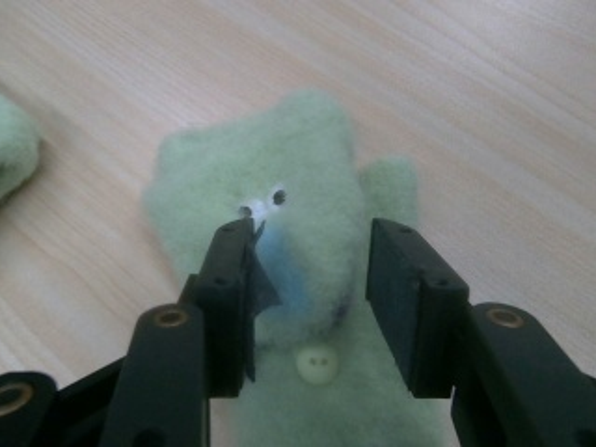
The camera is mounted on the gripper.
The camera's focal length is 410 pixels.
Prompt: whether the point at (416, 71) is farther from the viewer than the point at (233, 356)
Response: yes

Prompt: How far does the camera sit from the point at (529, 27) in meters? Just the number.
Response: 0.166

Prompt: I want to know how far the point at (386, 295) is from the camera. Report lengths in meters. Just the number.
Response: 0.090

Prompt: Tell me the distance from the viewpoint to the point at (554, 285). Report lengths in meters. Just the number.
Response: 0.131

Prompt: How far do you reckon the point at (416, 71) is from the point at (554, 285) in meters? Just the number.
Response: 0.090

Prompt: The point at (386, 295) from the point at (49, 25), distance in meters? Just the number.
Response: 0.183

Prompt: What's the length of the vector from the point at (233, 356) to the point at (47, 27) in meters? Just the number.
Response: 0.177

